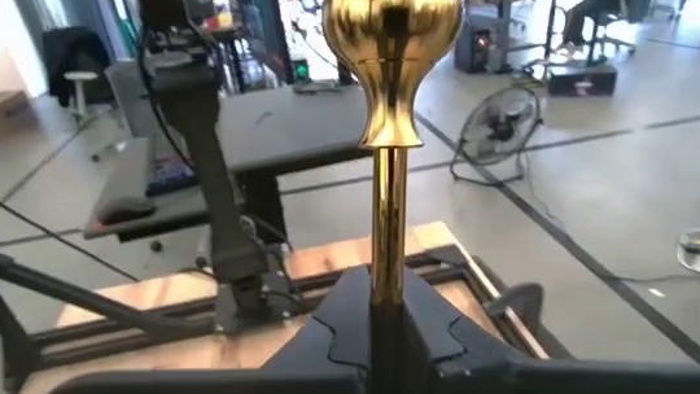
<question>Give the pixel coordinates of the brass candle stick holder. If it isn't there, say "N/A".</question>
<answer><390, 117></answer>
